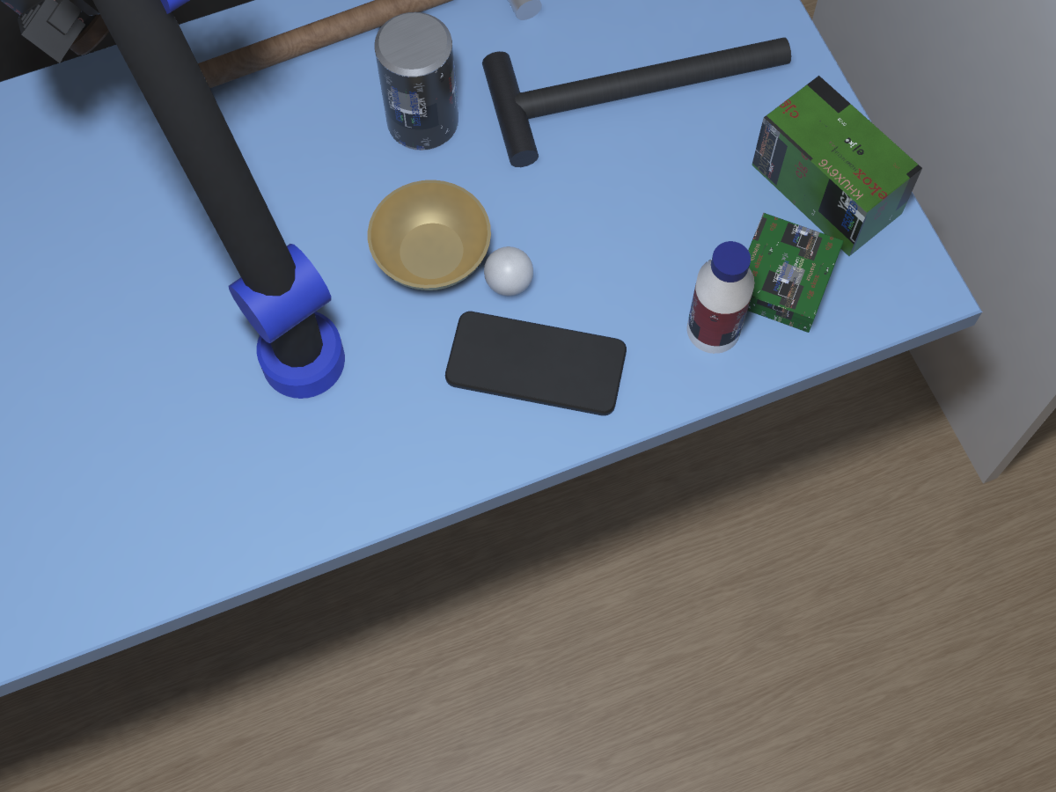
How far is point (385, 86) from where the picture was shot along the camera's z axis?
1279 millimetres

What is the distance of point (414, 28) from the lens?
4.132 feet

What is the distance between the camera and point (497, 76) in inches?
53.36

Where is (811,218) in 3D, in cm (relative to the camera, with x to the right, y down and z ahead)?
(25.2, -15.8, 131.9)

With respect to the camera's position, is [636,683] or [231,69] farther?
[636,683]

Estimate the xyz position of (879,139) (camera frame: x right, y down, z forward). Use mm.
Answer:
(300, -219, 1265)

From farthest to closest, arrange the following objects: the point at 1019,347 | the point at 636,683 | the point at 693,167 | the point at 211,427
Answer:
the point at 636,683 → the point at 1019,347 → the point at 693,167 → the point at 211,427

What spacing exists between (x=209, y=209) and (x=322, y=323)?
0.697ft

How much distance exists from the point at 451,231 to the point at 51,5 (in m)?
0.398

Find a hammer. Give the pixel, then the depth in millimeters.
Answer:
(611,87), 1352 millimeters

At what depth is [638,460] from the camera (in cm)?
188.5

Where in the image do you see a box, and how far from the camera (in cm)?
(834, 165), 125.6 cm

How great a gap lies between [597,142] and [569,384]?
0.247 metres

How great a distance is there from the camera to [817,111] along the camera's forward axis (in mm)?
1277

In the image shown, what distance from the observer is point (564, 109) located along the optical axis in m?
1.356

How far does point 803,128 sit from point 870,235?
4.53 inches

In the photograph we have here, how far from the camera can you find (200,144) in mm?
1003

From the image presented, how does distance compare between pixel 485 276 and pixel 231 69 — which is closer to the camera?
pixel 485 276

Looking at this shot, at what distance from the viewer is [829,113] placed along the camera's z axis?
127.6 cm
